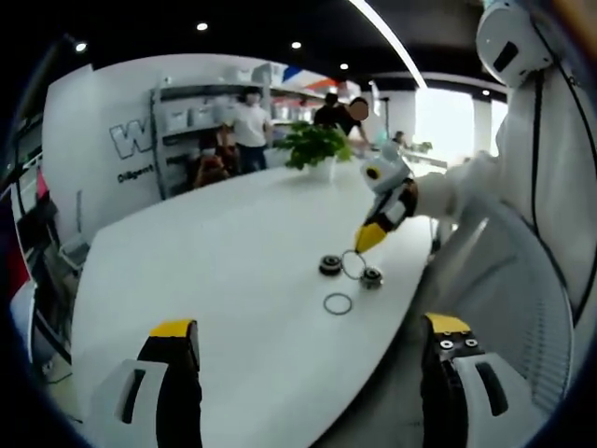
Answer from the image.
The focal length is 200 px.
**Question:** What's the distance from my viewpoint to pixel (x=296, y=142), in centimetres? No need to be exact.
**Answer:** 87 centimetres

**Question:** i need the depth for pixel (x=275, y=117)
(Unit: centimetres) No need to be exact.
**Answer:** 239 centimetres

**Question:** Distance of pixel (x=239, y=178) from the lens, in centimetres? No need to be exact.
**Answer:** 120 centimetres

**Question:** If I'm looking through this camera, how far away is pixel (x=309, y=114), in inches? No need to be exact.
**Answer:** 118 inches

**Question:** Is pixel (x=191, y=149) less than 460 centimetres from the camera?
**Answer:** yes

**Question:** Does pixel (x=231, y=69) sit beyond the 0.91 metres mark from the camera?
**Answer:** yes

